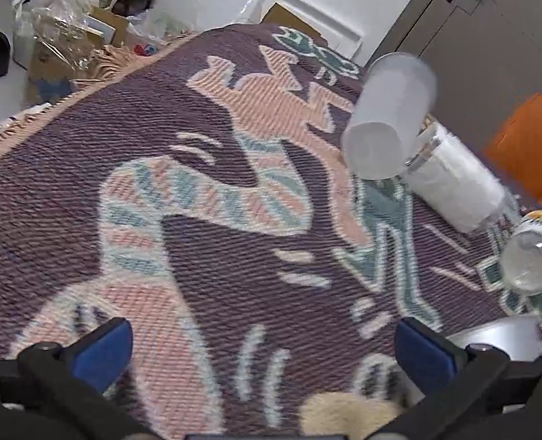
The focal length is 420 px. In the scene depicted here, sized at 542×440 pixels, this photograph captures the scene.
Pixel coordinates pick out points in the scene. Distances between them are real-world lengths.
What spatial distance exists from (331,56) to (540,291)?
1.290 feet

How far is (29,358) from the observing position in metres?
0.08

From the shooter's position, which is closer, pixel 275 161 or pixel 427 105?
pixel 275 161

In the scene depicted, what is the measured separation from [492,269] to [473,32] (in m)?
1.49

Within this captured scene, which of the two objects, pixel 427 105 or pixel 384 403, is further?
pixel 427 105

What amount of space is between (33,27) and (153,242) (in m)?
1.13

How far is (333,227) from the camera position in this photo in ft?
0.92

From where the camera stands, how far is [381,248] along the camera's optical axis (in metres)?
0.29

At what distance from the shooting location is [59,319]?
0.495 ft

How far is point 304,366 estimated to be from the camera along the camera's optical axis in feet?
0.64

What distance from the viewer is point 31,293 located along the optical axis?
0.499 feet

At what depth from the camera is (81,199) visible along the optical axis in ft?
0.64

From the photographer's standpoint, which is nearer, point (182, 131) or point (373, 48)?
point (182, 131)

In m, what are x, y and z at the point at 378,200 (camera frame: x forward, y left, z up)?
(0.328, -0.085, 0.015)

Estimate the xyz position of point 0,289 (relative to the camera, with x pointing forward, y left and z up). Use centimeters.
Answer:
(14.6, 11.1, -2.8)

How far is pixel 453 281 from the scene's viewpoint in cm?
30.7

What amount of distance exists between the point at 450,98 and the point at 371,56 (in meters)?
0.39

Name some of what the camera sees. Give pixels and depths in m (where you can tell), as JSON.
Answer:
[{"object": "woven cloth", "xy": [186, 241], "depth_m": 0.211}, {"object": "cup", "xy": [500, 333]}]
